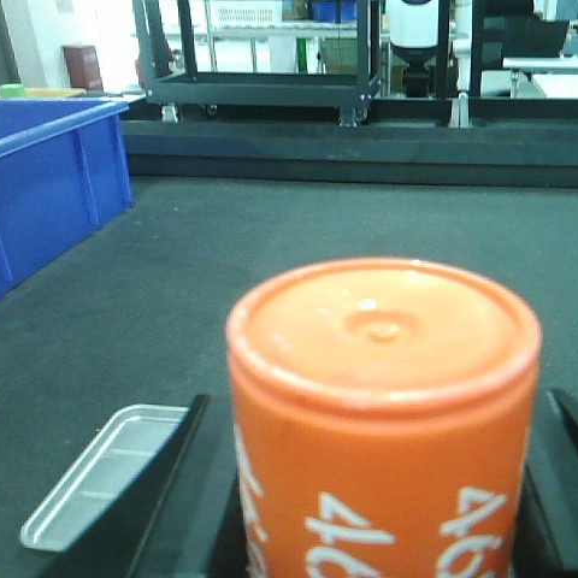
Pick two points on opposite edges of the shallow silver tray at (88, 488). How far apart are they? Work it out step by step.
True span ≈ 13.9 cm
Edge pixels: (39, 548), (158, 406)
Span in pixels = sqrt((158 - 39)^2 + (548 - 406)^2) = 185 px
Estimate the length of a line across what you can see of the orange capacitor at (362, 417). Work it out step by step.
True span ≈ 3.8 cm
Edge pixels: (235, 417), (530, 417)
Span in pixels = 530 - 235 = 295 px
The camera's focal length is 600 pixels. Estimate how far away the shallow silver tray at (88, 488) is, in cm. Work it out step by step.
Distance from the camera = focal length * true span / span in pixels = 600 * 13.9 / 185 = 45.1 cm
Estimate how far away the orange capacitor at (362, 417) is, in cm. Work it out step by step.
Distance from the camera = focal length * true span / span in pixels = 600 * 3.8 / 295 = 7.7 cm
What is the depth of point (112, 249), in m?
0.82
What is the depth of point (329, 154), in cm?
105.8
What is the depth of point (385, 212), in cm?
93.9
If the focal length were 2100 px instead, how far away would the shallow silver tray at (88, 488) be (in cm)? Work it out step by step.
Distance from the camera = focal length * true span / span in pixels = 2100 * 13.9 / 185 = 157.8 cm
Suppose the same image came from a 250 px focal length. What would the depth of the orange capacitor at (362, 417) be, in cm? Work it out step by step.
Distance from the camera = focal length * true span / span in pixels = 250 * 3.8 / 295 = 3.2 cm
